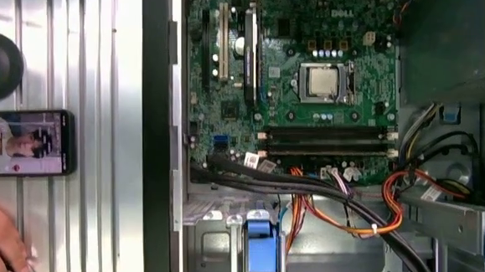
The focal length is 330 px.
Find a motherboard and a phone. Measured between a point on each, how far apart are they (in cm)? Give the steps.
Motherboard: pixel (293, 58), depth ≈ 38.9 cm
Phone: pixel (25, 143), depth ≈ 39.4 cm
Difference across the image ≈ 33.6 cm
Depth difference = 39.4 - 38.9 = 0.5 cm
Distance = √(difference across the image² + depth difference²) = √(33.6² + 0.5²) = 33.6 cm
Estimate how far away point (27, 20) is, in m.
0.405
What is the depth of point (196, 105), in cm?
38.9
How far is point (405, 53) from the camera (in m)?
0.384
